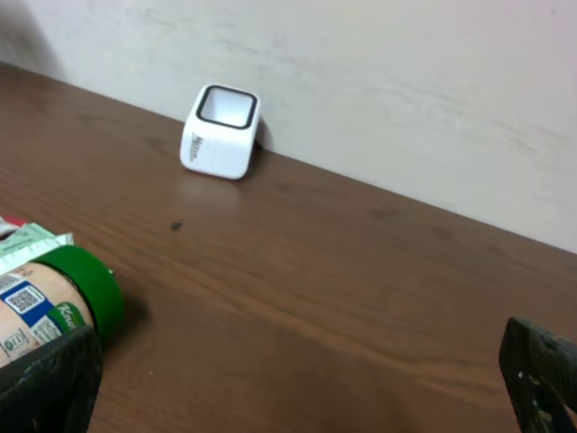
<question>Side of the jar with respect to the end effector: left or right? Reply in plain English.</question>
<answer>Compared with the jaws, the jar is off to the left.</answer>
<question>Ignoring left-right and up-down, how far ahead of the fingers along the gripper's axis is the jar? No need to be exact. Reply in plain English.</question>
<answer>Along the tool axis, the jar sits beyond the tool tip by 11 cm.</answer>
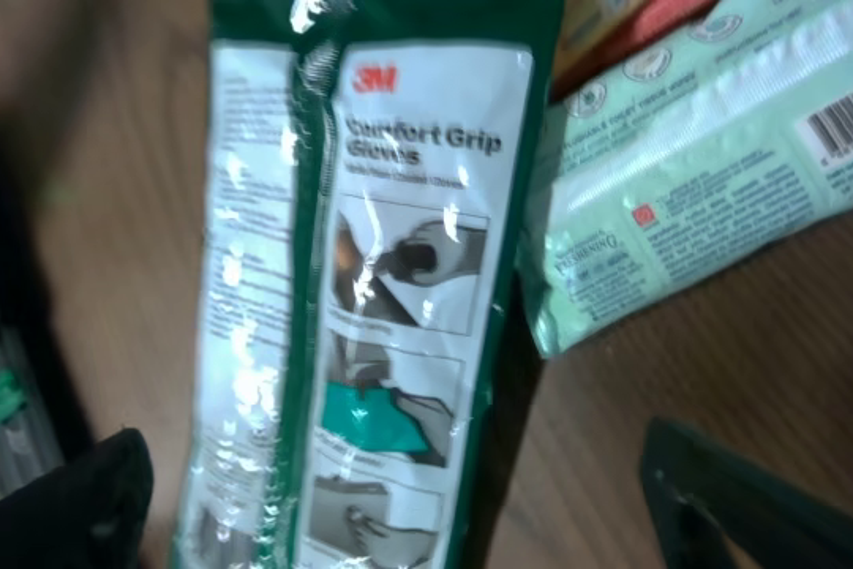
<question>Side of the package at (722,143) with respect to the end effector: left or right? Reply in plain English.</question>
<answer>Compared with the jaws, the package at (722,143) is off to the right.</answer>
<question>Ignoring left-right and up-down, how far ahead of the fingers along the gripper's axis is the package at (722,143)? No need to be exact. Reply in plain English.</question>
<answer>Along the tool axis, the package at (722,143) sits beyond the tool tip by 7 cm.</answer>
